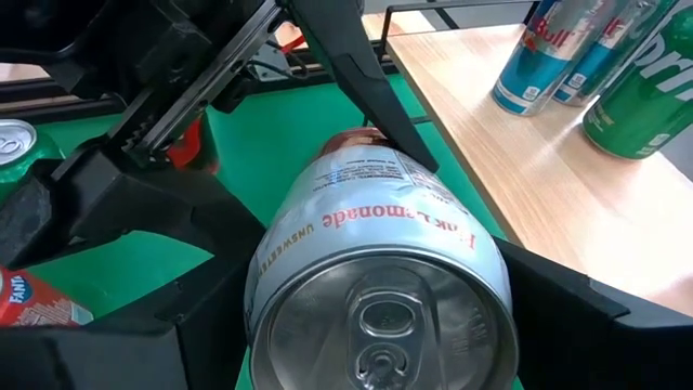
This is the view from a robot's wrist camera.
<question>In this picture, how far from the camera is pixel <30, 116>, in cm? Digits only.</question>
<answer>45.5</answer>
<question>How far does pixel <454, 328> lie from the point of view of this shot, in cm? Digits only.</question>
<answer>7.3</answer>
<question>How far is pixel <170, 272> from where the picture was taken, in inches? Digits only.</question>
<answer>14.4</answer>
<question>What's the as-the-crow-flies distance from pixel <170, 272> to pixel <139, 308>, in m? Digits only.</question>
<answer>0.341</answer>
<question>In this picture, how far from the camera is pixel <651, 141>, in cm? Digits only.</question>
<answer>28.9</answer>
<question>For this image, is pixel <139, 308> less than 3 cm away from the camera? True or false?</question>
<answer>False</answer>
